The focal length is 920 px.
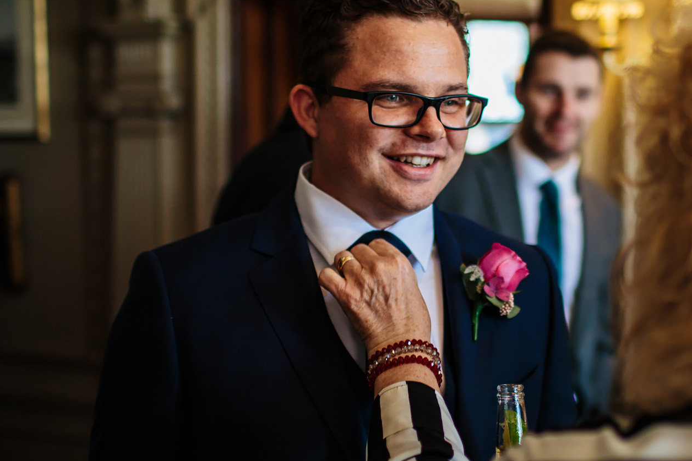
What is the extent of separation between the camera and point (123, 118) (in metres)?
4.66

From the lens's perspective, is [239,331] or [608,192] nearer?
[239,331]

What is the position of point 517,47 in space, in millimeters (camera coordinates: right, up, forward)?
(1254, 1337, 6633)

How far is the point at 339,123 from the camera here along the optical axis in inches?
58.9

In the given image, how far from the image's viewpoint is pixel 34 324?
5049 millimetres

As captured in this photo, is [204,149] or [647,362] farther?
[204,149]

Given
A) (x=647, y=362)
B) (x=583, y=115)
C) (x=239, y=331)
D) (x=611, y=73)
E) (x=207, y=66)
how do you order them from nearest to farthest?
1. (x=647, y=362)
2. (x=239, y=331)
3. (x=583, y=115)
4. (x=611, y=73)
5. (x=207, y=66)

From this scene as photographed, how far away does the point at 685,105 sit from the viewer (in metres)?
0.88

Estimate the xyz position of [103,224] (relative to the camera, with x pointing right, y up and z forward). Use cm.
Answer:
(-124, 3, 483)

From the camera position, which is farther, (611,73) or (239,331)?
(611,73)

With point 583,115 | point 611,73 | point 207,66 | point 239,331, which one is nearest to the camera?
point 239,331

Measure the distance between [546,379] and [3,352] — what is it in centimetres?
411

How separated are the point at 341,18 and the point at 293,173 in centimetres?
90

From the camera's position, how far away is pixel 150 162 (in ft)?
15.2

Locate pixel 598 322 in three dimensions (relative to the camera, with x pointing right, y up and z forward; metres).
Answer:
(0.89, -0.32, 3.19)

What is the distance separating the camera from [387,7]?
1481 mm

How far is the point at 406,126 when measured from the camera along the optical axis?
4.79 ft

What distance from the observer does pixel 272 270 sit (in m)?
1.46

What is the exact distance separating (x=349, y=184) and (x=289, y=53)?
348 cm

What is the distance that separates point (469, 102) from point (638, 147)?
62 centimetres

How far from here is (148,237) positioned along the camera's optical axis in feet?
15.3

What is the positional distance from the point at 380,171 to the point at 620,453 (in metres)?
0.74

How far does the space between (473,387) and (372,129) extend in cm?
44
